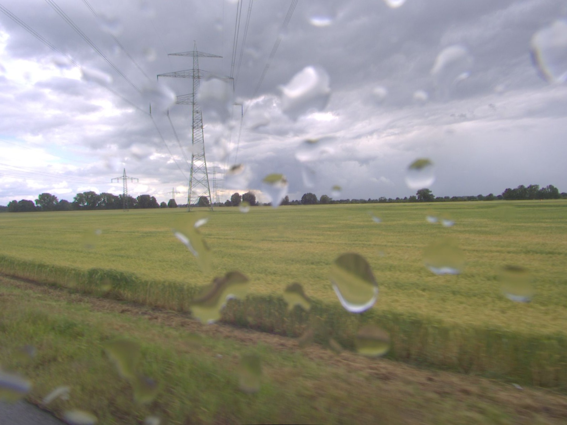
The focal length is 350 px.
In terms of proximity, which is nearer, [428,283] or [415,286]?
[415,286]

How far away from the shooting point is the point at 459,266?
36.9ft

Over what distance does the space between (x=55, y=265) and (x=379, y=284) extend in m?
10.1

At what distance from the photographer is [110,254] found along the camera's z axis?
14.6m

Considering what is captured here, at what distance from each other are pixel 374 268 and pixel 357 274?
44.5 inches

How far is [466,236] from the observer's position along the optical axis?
906 inches

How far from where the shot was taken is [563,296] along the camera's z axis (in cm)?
751

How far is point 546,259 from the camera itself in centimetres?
1313

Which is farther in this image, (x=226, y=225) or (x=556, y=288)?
(x=226, y=225)

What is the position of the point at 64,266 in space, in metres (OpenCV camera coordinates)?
(-7.02, 1.67, 11.03)

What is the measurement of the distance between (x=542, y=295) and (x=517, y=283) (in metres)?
1.34

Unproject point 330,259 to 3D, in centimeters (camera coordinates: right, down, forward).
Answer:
(177, 172, 1315)

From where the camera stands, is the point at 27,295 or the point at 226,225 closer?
the point at 27,295

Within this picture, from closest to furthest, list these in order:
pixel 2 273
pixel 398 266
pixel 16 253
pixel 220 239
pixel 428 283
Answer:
1. pixel 428 283
2. pixel 398 266
3. pixel 2 273
4. pixel 16 253
5. pixel 220 239

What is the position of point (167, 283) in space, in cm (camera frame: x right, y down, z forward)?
(-272, 160, 809)

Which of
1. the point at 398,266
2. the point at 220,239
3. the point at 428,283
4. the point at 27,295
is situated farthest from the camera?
the point at 220,239

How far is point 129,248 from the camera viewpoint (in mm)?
17089

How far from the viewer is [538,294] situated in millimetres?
7561

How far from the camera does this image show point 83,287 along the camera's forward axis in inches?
401

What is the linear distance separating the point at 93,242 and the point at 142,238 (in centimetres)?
382

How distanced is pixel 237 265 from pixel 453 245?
36.3 ft

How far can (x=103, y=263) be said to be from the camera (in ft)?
38.6

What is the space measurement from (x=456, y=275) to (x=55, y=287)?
11867 mm
